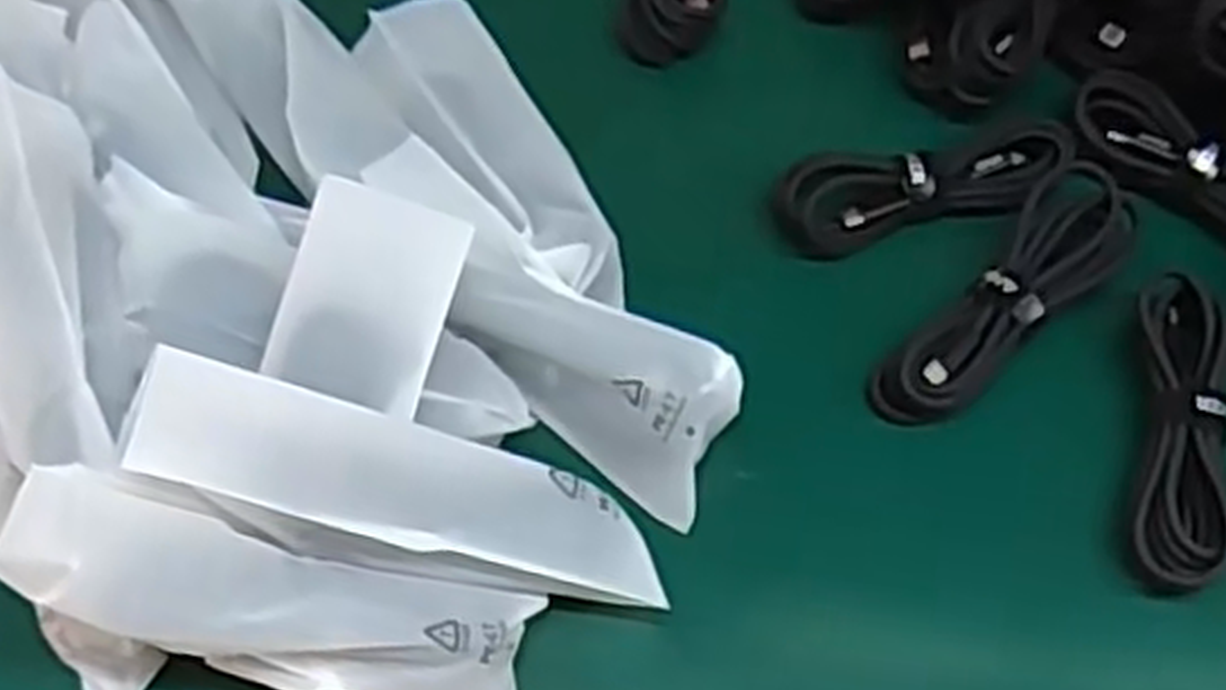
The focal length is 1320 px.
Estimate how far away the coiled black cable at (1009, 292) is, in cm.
45.4
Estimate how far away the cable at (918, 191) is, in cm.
47.8
